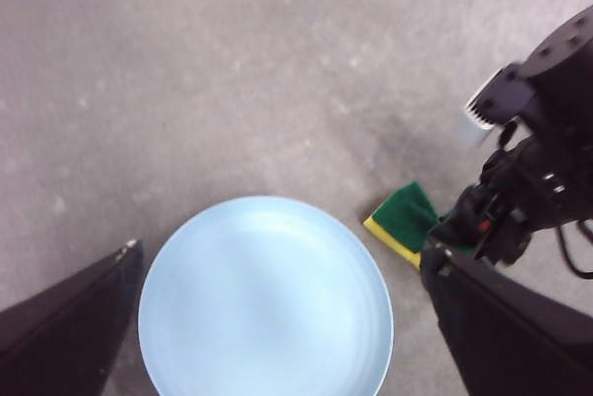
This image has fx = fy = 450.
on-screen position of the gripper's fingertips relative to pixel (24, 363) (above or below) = Above.
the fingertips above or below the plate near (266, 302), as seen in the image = Above.
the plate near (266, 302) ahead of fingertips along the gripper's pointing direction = 202 mm.
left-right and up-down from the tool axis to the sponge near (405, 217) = Right 115 mm and down 126 mm.
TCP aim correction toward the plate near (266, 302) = Left 14 mm and down 172 mm.
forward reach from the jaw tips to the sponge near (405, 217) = 267 mm.
